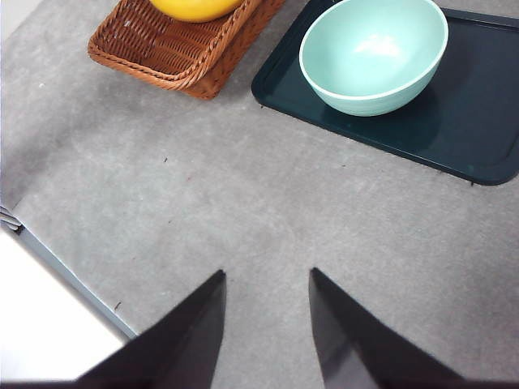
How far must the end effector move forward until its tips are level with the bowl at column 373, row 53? ~0.281 meters.
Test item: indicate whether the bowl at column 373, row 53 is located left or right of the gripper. Right.
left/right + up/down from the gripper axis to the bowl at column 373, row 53 Right by 0.105 meters, then up by 0.070 meters.
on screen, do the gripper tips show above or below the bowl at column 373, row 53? Below.
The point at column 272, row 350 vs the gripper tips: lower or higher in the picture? Lower.
